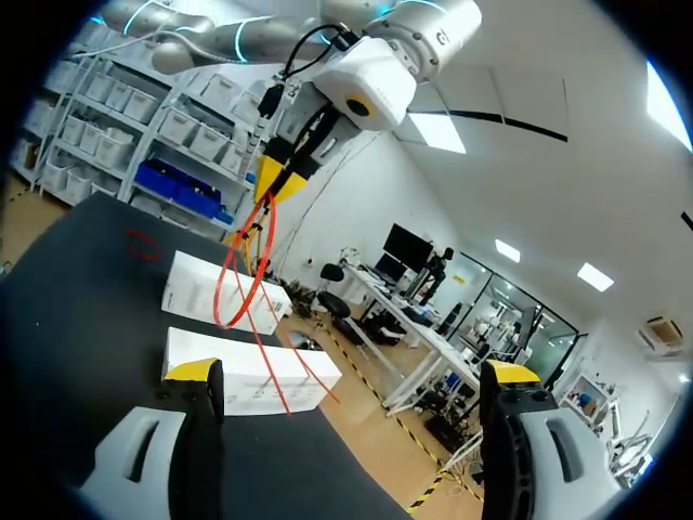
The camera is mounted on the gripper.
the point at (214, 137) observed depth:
4 feet.
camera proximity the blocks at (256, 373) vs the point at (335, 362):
The blocks at (256, 373).
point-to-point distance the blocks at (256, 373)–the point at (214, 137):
6 feet.
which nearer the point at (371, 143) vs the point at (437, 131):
The point at (437, 131).
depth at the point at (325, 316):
9 feet.
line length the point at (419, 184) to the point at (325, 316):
9 feet.
